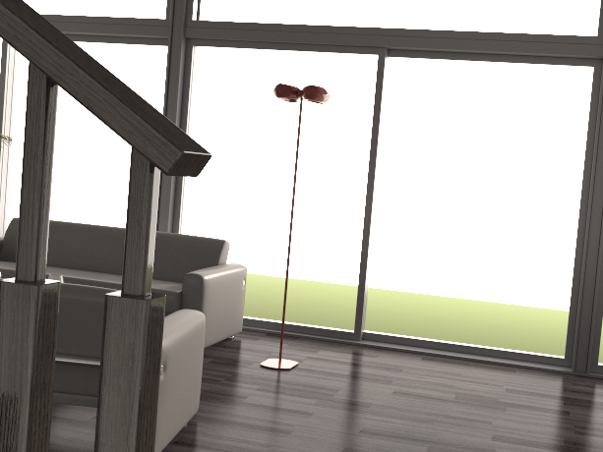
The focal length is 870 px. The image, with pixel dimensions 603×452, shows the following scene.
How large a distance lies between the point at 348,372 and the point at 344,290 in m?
3.97

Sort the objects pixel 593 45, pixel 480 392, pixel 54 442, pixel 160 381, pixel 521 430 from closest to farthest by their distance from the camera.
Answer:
pixel 160 381 < pixel 54 442 < pixel 521 430 < pixel 480 392 < pixel 593 45

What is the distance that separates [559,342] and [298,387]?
10.2 ft

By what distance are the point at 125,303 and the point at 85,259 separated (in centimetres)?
594

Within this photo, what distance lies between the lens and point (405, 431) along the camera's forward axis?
4361mm

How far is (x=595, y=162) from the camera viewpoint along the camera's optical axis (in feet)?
19.5

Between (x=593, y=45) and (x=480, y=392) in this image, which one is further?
(x=593, y=45)

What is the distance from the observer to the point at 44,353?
0.86 metres

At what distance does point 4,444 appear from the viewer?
86cm

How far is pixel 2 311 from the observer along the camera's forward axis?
850 mm

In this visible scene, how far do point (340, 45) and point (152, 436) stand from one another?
5901 millimetres

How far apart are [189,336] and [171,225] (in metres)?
3.09

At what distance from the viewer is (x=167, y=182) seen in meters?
6.90

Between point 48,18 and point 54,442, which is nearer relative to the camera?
point 54,442

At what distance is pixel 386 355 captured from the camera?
6.21m

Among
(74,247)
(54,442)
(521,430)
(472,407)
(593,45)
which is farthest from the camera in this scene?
(74,247)

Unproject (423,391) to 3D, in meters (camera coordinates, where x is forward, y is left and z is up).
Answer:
(5.22, -0.73, -1.00)

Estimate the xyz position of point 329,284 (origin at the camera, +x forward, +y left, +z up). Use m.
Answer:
(9.91, -0.32, -0.67)

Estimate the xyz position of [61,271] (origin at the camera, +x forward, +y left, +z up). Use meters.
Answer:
(6.12, 1.67, -0.32)

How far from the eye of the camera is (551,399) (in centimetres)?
527

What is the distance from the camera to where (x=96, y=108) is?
0.80m

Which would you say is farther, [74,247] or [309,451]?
[74,247]

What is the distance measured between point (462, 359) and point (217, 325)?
178cm
